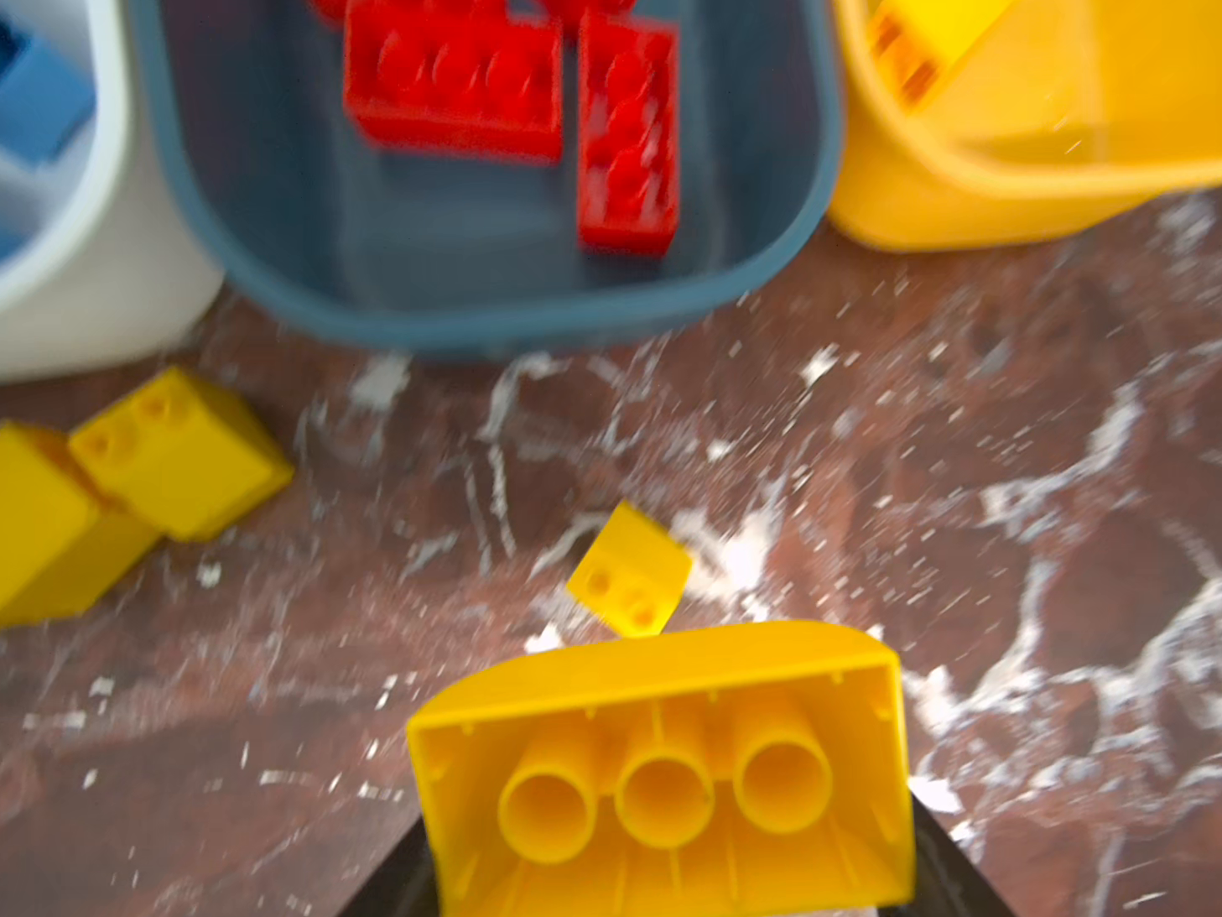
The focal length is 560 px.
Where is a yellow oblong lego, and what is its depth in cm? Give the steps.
Position in the image: (663, 773)
Endpoints: (423, 812), (905, 754)
Apparent size = √((905 - 423)² + (812 - 754)²) = 485 px
Physical size ≈ 6.2 cm
Depth = focal length × physical size / apparent size = 560 × 6.2 / 485 = 7.2 cm
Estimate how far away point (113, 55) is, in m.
0.12
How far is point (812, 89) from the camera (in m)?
0.15
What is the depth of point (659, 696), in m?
0.07
